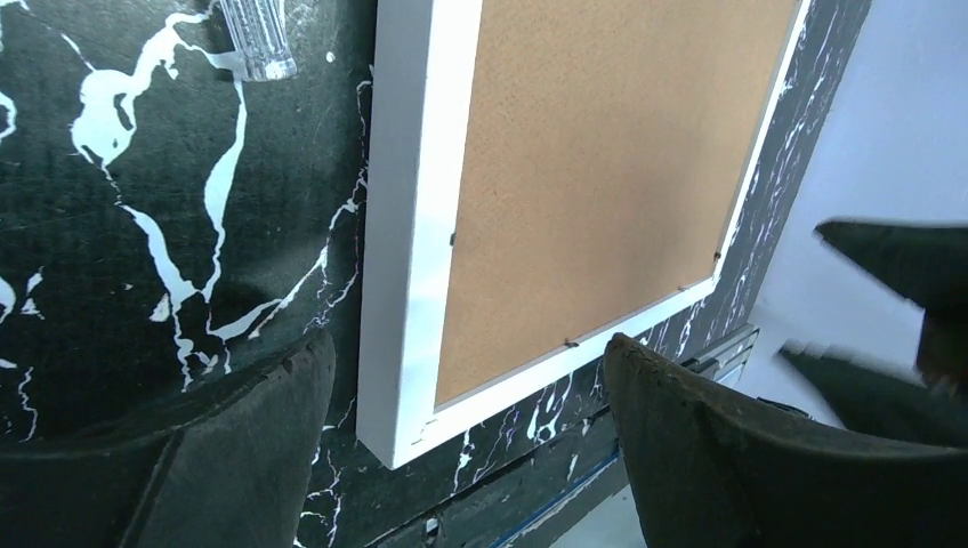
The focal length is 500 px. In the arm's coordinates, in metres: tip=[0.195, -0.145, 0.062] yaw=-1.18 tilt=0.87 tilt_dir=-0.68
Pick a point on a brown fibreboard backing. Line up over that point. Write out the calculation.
Brown fibreboard backing: pixel (623, 82)
Where the gripper would land: (418, 309)
Offset right in the image ~ 0.125 m
Offset up in the image ~ 0.060 m
Image right, in the arm's axes = (cos(yaw), sin(yaw)) = (cos(-1.18), sin(-1.18)) = (0.381, -0.925)
Image up, in the arm's axes = (-sin(yaw), cos(yaw)) = (0.925, 0.381)
Move = offset right * image right + offset up * image up = 0.125 * (0.381, -0.925) + 0.060 * (0.925, 0.381) = (0.103, -0.093) m
Goal = tip + move = (0.195, -0.145) + (0.103, -0.093) = (0.298, -0.238) m
Length of the move = sqrt(0.103**2 + (-0.093)**2) = 0.139 m
Lined up before the move (within 0.02 m)? 0.139 >= 0.02, so no
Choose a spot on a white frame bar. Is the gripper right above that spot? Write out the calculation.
White frame bar: pixel (428, 29)
Where the gripper would land: (418, 309)
Offset right in the image ~ 0.010 m
Offset up in the image ~ 0.082 m
Image right, in the arm's axes = (cos(yaw), sin(yaw)) = (cos(-1.18), sin(-1.18)) = (0.381, -0.925)
Image up, in the arm's axes = (-sin(yaw), cos(yaw)) = (0.925, 0.381)
Move = offset right * image right + offset up * image up = 0.010 * (0.381, -0.925) + 0.082 * (0.925, 0.381) = (0.080, 0.022) m
Goal = tip + move = (0.195, -0.145) + (0.080, 0.022) = (0.275, -0.123) m
Length of the move = sqrt(0.080**2 + 0.022**2) = 0.083 m
Lined up (within 0.02 m)? 0.083 >= 0.02, so no
